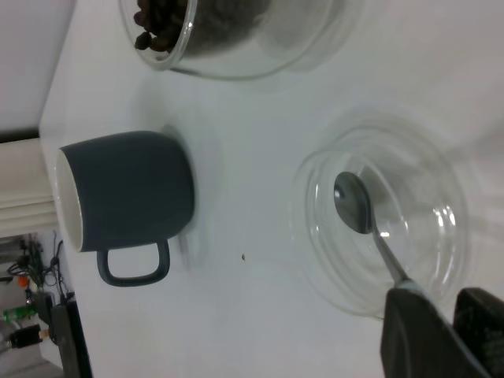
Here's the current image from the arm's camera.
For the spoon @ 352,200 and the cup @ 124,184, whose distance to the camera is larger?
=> the cup
